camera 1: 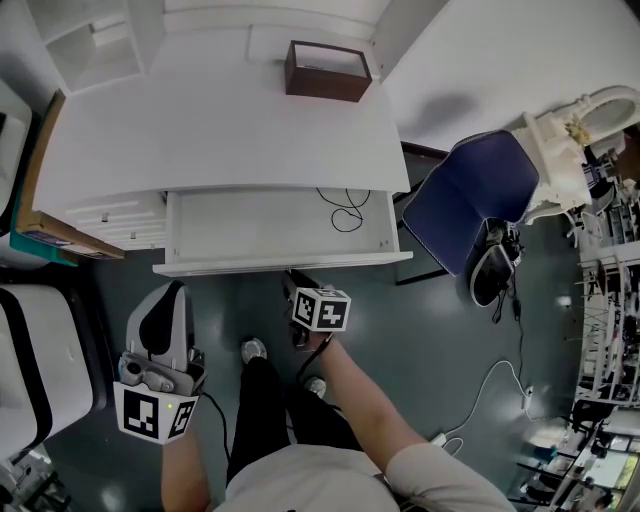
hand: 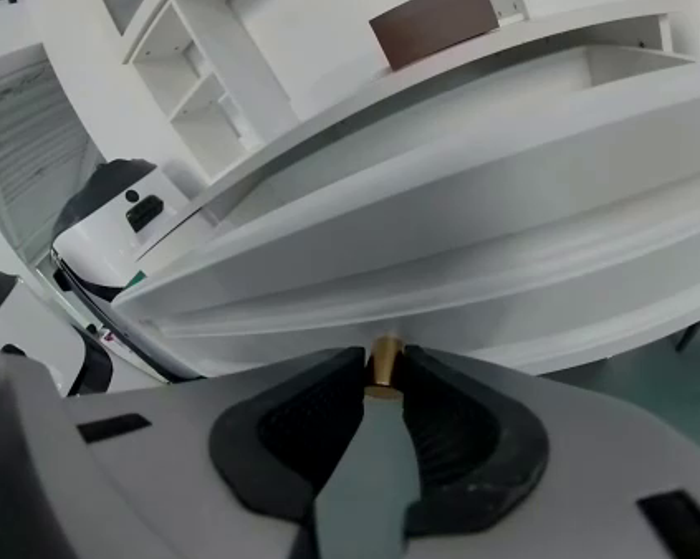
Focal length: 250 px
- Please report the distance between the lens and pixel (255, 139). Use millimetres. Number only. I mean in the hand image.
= 812
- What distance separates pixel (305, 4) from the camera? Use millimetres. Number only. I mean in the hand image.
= 443
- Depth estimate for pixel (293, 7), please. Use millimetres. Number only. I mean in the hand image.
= 455
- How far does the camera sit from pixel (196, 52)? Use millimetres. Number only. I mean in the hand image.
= 588
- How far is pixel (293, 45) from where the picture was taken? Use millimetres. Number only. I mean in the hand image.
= 544
